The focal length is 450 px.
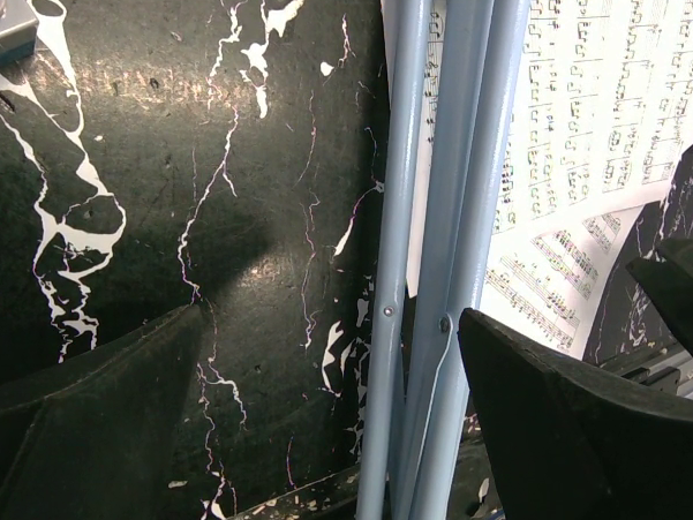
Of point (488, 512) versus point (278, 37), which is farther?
point (488, 512)

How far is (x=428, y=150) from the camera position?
8.92 inches

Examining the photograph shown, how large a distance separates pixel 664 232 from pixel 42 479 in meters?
0.495

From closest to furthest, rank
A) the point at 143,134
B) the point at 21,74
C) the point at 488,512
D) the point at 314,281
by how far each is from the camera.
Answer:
the point at 21,74
the point at 143,134
the point at 314,281
the point at 488,512

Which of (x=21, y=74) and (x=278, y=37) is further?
(x=278, y=37)

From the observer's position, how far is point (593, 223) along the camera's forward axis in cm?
33.4

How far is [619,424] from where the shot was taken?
0.068 meters

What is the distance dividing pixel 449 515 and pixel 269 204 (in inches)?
10.20

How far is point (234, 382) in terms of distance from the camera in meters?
0.188

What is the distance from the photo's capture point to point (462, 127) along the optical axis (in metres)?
0.185

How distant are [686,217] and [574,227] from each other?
0.700 ft

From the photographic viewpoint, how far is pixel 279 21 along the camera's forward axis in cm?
17.1

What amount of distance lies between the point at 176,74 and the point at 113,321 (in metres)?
0.088

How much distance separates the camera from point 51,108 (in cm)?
13.4

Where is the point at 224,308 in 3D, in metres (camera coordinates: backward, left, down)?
(-0.179, 0.049, 0.019)

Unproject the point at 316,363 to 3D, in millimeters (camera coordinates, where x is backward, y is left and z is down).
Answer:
(-212, 14, 49)

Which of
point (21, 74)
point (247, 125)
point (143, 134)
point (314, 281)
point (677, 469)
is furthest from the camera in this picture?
point (314, 281)

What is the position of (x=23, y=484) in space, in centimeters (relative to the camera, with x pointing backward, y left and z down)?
(-6.3, 4.7, 3.3)

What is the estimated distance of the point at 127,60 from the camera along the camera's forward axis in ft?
0.471

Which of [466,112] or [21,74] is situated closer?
[21,74]

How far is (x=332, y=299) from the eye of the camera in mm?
210

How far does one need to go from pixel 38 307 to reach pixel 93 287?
1.7 cm

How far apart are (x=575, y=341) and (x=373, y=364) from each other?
0.225 metres
